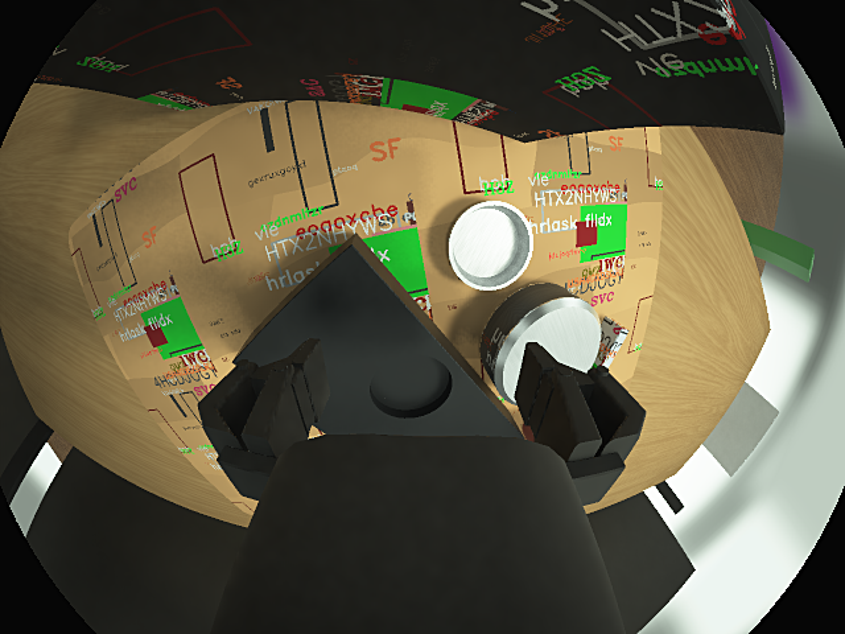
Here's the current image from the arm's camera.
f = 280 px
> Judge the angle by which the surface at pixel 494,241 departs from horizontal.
0°
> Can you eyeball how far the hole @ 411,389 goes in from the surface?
8 mm
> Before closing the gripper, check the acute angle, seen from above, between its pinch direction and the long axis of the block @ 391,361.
52°
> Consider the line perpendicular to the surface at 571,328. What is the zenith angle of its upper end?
0°
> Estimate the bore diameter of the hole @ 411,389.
48 mm
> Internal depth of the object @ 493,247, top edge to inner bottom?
10 mm
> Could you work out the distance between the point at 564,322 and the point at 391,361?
104 mm
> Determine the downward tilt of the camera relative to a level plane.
62°
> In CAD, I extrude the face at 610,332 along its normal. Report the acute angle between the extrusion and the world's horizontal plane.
1°
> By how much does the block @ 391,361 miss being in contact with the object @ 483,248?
29 mm
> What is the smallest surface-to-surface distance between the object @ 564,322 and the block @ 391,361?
6 mm
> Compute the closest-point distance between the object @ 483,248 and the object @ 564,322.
12 mm
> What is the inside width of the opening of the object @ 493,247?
47 mm
